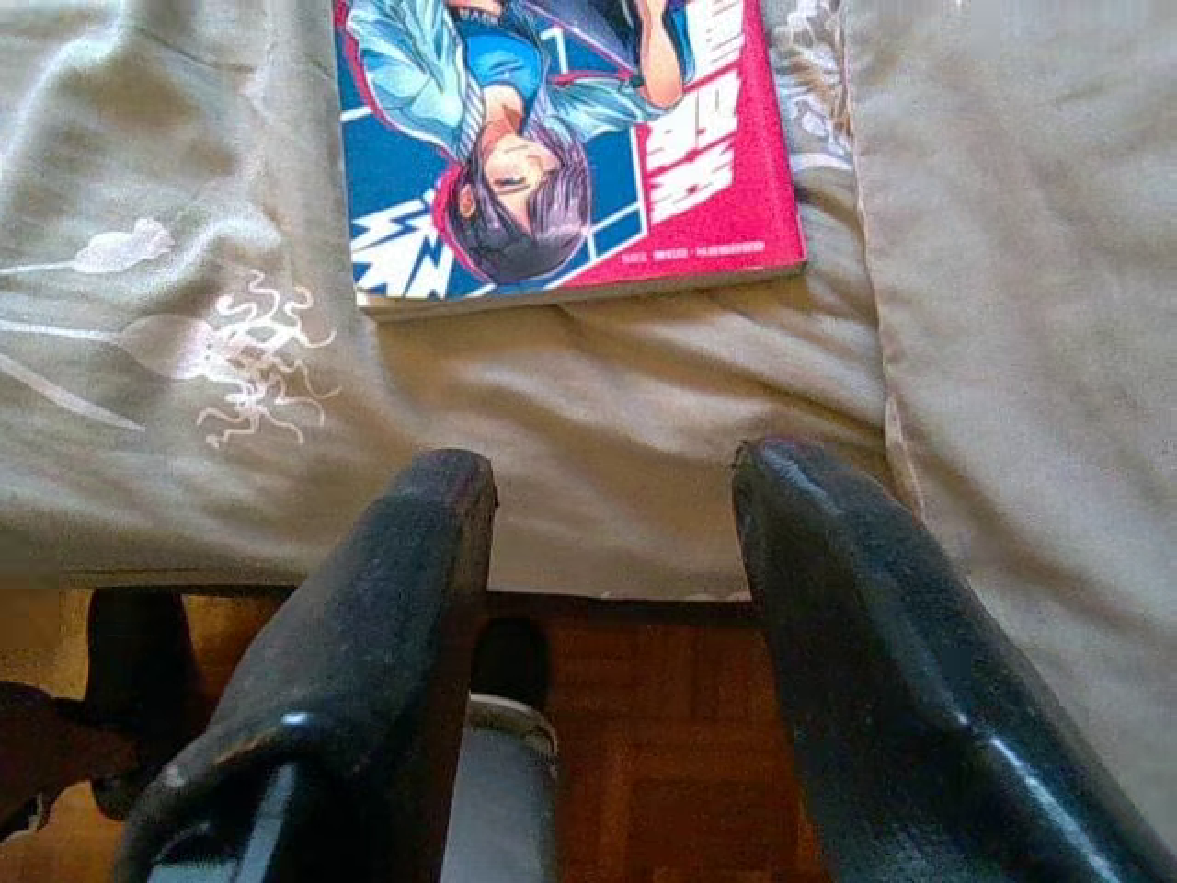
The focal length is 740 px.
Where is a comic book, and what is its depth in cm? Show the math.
Pixel: (545, 151)
Opposite edges: (344, 161), (780, 126)
Size in the image = sqrt((780 - 344)**2 + (161 - 126)**2) = 437 px
Real size ~ 14.7 cm
Distance = focal length * real size / size in the image = 740 * 14.7 / 437 = 24.9 cm
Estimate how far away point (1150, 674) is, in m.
0.186
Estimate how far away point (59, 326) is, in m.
0.255
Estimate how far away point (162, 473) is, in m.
0.261
